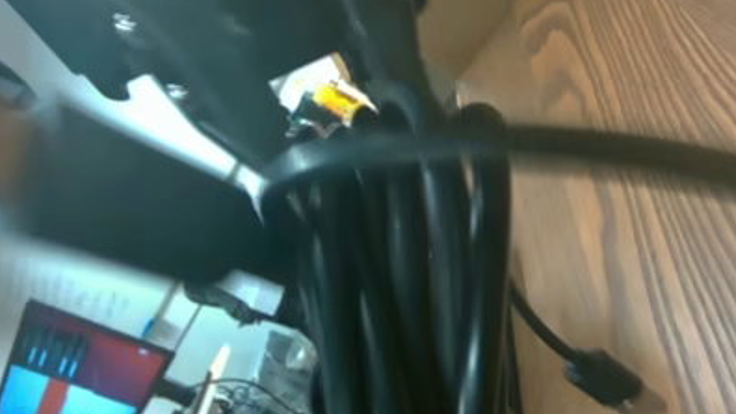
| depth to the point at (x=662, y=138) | 37.1 cm |
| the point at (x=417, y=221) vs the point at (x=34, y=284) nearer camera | the point at (x=417, y=221) |
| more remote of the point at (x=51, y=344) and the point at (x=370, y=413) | the point at (x=51, y=344) |
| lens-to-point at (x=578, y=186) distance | 44.5 cm |
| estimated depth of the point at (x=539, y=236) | 46.7 cm |
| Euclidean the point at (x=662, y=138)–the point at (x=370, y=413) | 35.8 cm |
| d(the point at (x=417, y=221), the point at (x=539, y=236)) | 40.2 cm |
